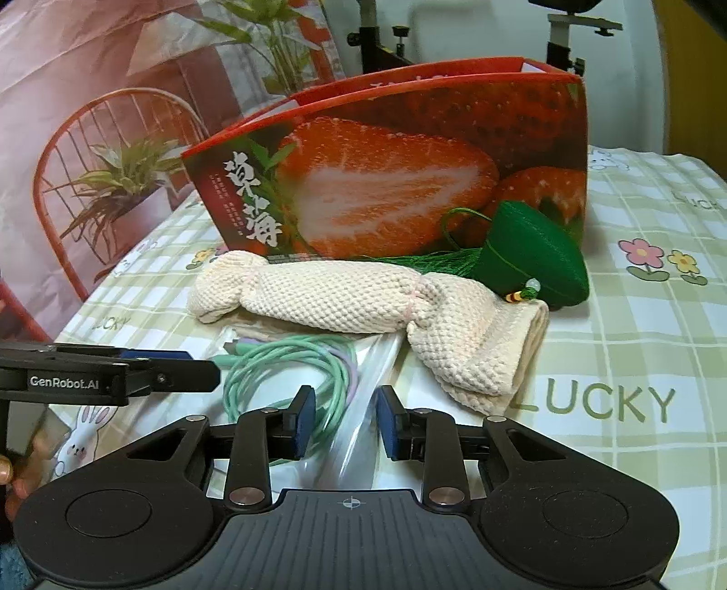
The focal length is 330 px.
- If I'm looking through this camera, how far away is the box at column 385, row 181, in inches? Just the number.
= 8.2
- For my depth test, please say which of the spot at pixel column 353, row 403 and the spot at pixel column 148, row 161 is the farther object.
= spot at pixel column 148, row 161
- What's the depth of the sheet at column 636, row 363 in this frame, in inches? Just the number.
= 5.1
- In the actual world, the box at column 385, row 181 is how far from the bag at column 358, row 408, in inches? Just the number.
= 5.7
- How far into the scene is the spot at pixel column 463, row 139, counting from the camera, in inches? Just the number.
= 6.7
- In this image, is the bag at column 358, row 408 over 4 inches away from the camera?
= Yes
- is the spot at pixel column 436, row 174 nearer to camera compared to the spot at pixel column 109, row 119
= Yes
